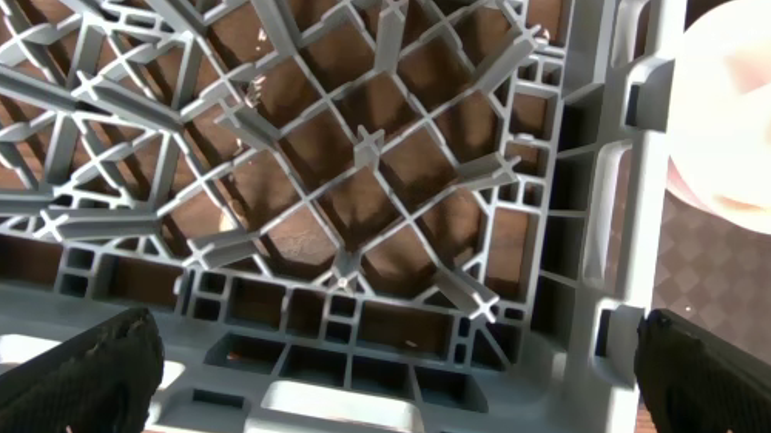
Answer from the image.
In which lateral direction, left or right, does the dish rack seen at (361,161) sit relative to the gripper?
Left
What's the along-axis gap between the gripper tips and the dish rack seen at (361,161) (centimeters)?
15.8 centimeters
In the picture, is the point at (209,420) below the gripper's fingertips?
Yes
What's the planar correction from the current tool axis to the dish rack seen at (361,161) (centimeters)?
1.6 centimeters left / 4.0 centimeters down
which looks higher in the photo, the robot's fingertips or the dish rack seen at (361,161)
The dish rack seen at (361,161)
